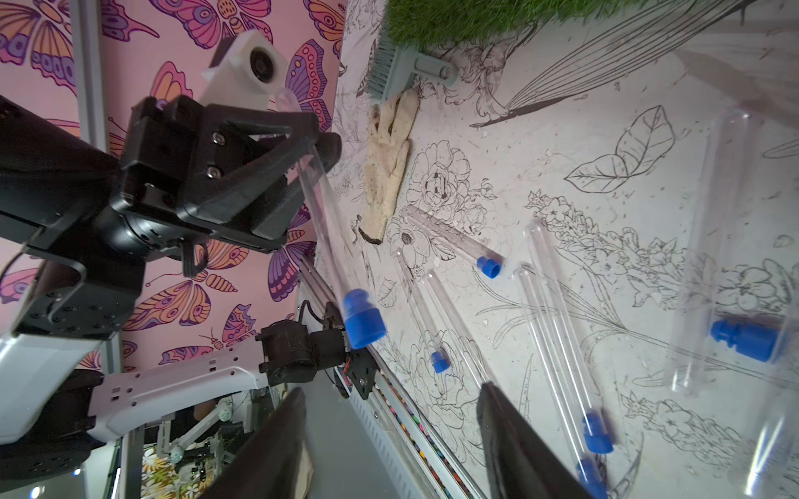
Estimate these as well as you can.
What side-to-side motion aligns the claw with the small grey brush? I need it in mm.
right by 9 mm

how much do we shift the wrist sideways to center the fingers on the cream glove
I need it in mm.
left by 5 mm

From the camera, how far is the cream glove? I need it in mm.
about 399 mm

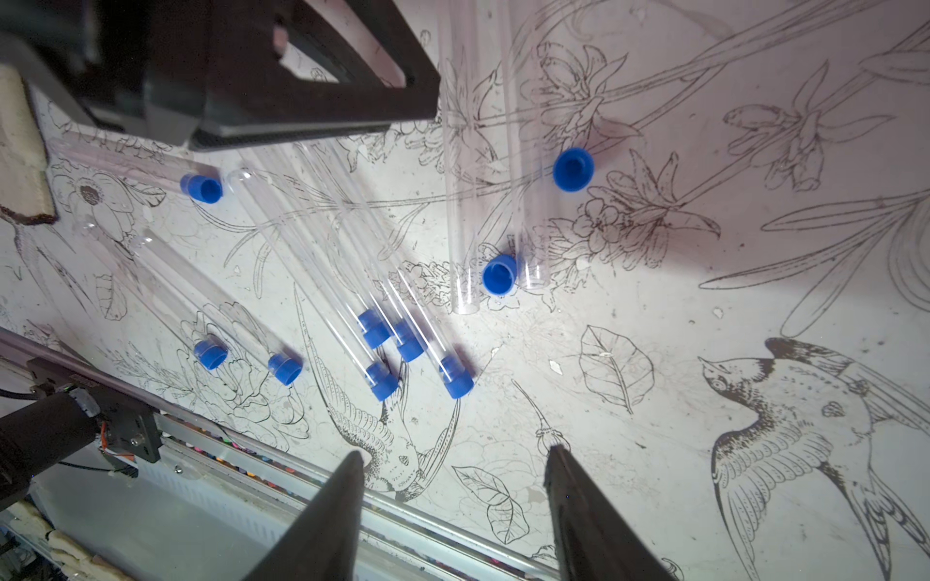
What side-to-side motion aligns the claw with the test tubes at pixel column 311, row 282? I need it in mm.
left by 97 mm

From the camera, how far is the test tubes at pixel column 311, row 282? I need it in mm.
about 214 mm

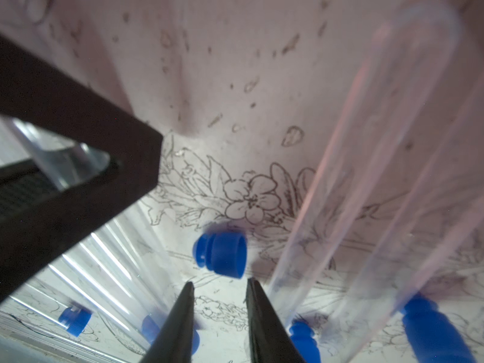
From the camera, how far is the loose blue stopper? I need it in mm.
about 81 mm

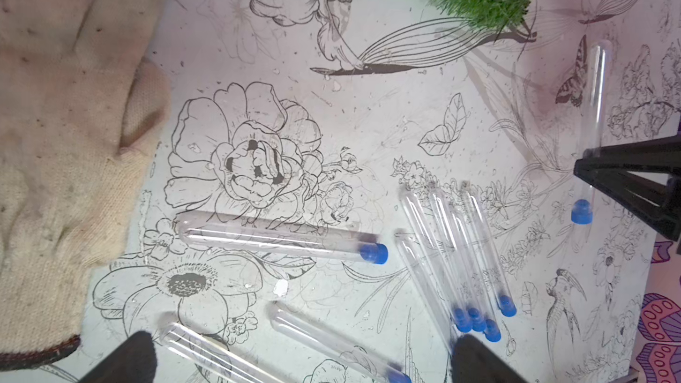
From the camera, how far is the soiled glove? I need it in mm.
about 144 mm

